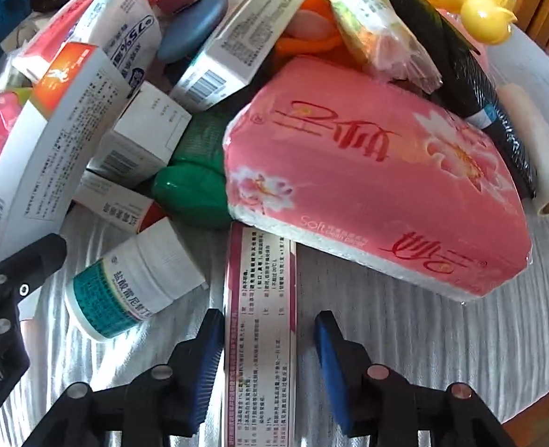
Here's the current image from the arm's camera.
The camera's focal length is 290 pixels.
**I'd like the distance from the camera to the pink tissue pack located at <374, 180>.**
3.2 inches.

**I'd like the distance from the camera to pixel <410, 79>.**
4.2 inches.

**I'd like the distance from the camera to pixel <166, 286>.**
4.2 inches.

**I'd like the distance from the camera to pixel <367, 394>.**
2.6 inches.

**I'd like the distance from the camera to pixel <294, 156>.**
3.3 inches.

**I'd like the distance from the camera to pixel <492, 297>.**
5.0 inches.

